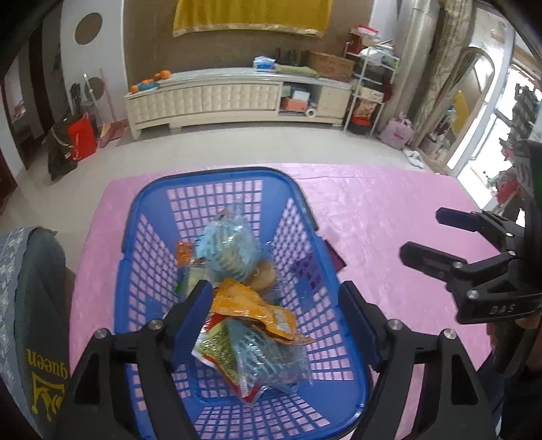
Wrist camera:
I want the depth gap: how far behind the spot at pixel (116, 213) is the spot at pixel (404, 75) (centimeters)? 79.4 centimetres.
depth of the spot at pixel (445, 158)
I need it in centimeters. 137.9 centimetres.
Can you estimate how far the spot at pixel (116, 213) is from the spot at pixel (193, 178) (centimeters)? 23.8 centimetres.
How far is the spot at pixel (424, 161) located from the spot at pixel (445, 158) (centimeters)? 23.5 centimetres.
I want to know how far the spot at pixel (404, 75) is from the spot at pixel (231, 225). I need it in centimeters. 189.0 centimetres.
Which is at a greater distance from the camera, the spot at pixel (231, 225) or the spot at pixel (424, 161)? The spot at pixel (424, 161).
